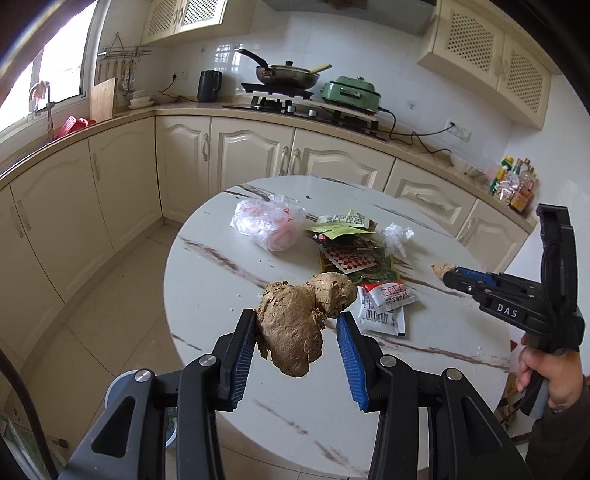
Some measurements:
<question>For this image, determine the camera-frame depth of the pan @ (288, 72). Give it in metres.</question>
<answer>0.771 m</answer>
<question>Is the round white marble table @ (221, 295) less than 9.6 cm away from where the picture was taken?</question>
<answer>no</answer>
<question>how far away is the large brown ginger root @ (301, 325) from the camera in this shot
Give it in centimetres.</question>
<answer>11.1 cm</answer>
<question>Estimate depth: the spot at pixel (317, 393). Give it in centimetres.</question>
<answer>17.3 cm</answer>
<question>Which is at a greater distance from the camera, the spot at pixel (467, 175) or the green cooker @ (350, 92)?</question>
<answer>the spot at pixel (467, 175)</answer>
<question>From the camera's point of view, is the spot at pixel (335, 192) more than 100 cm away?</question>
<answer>no</answer>
